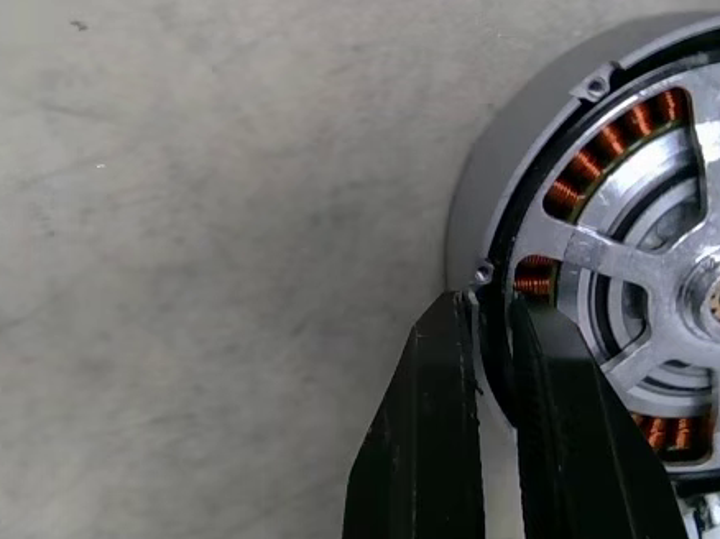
Query: What's the depth of the motor housing at <513, 181> in this frame in mm? Just the number.
Result: 94
Query: What depth would a depth sensor at the camera report for the spot at <130, 355> in mm? Just the number.
Result: 108
Query: At what distance from the camera does the spot at <400, 142> appear in mm? Just the number.
Result: 114
Query: camera to the spot at <286, 340> distance pls
Use mm. Just the number.
Result: 116
Query: In the actual world, the spot at <347, 97> is how far from the motor housing at <513, 181> in mm? Just the number.
Result: 34
Query: Judging from the image, how far is the spot at <130, 355> from the spot at <286, 340> in mm? Just the number.
Result: 25
Query: Check whether the distance from the camera to the spot at <449, 176> exceeds 300 millimeters. Answer yes or no.
Result: no
Query: Where along the depth axis is the spot at <676, 460>, counting from the camera in mm? Just the number.
Result: 117
